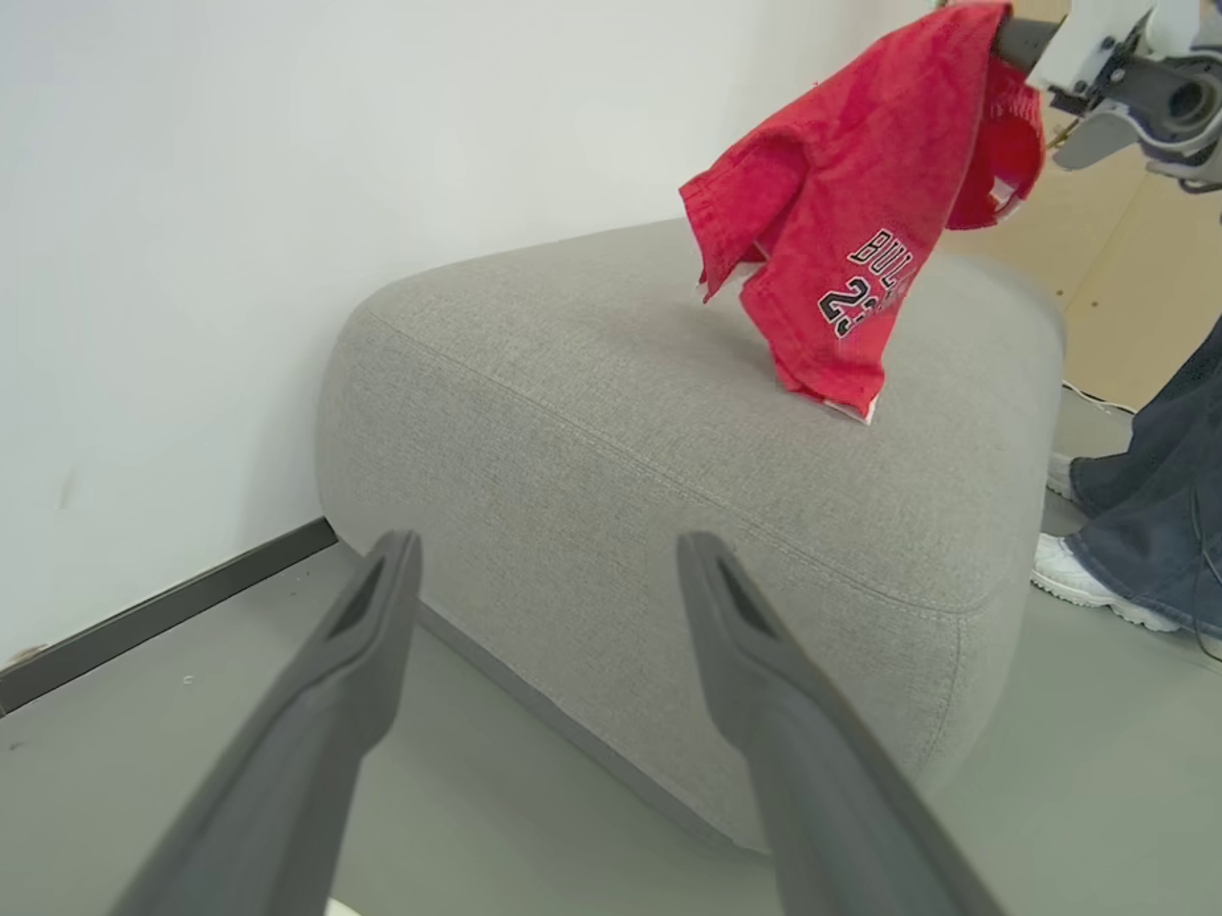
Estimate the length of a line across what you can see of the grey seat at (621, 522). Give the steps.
Actual size ≈ 54.3 cm
Edge pixels: (319, 485), (1028, 573)
Size in the image = √((1028 − 319)² + (573 − 485)²) = 714 px
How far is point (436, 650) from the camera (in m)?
0.67
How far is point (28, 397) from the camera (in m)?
0.44
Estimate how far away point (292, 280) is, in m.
0.55
